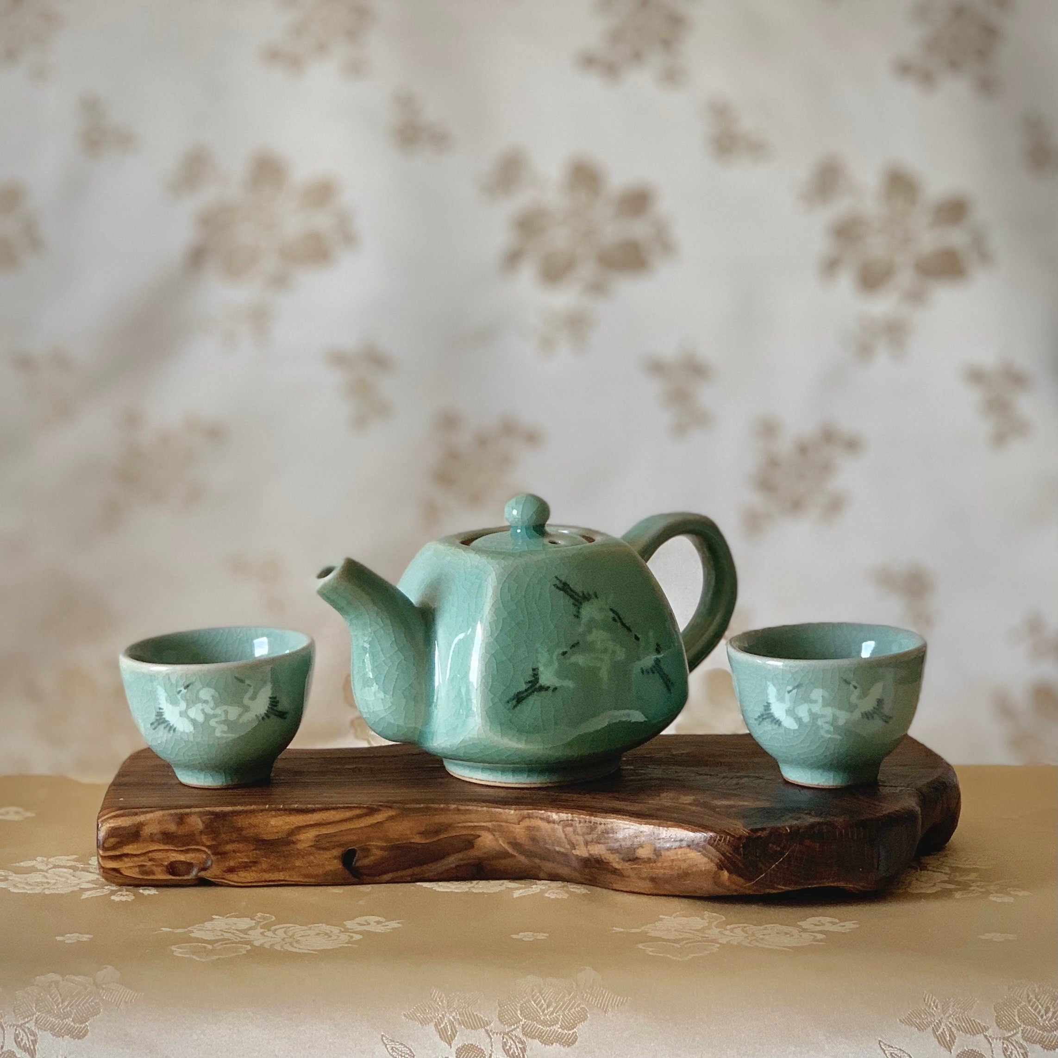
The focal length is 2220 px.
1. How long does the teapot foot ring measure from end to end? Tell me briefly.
7 cm.
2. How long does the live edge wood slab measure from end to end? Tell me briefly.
32 cm.
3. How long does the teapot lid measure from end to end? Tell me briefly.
5 cm.
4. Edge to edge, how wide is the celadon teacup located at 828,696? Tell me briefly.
Just about 7 cm.
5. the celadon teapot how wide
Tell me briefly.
The celadon teapot: about 14 cm.
